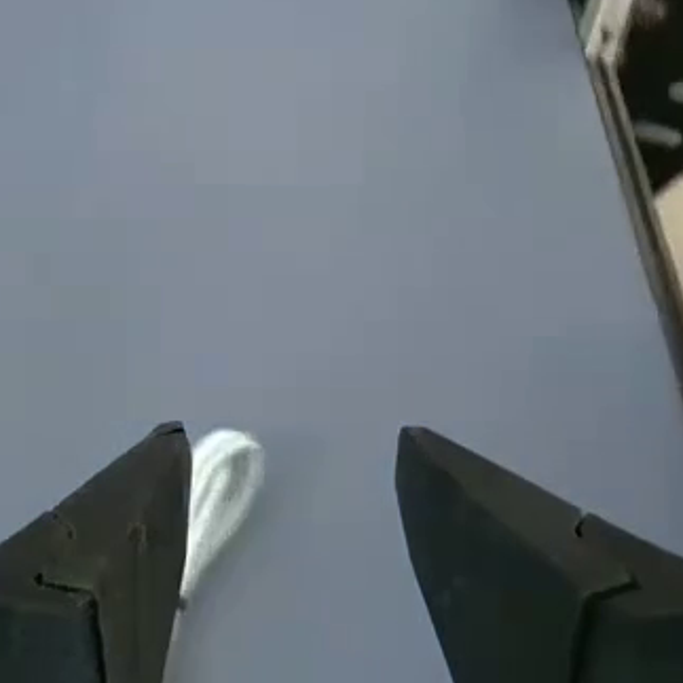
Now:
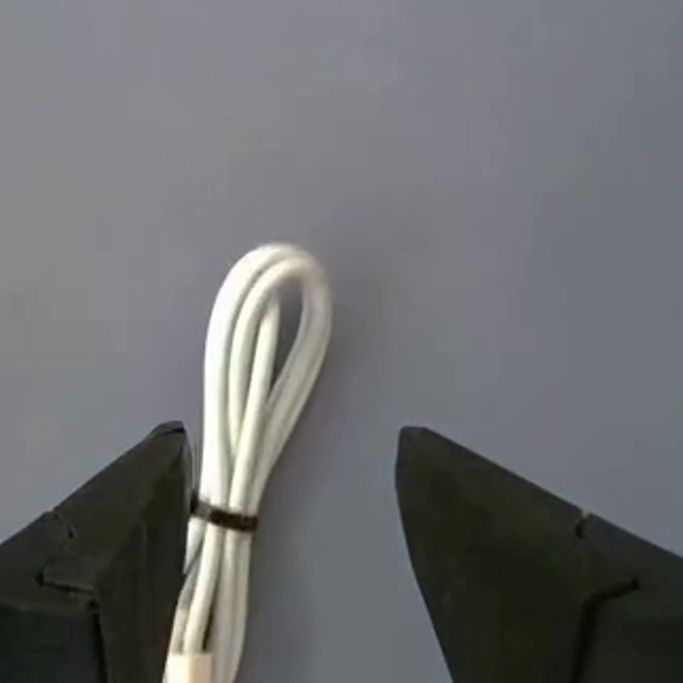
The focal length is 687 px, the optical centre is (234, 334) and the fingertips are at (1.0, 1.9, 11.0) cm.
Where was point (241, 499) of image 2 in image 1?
[186, 584]
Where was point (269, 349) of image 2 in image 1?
[224, 488]
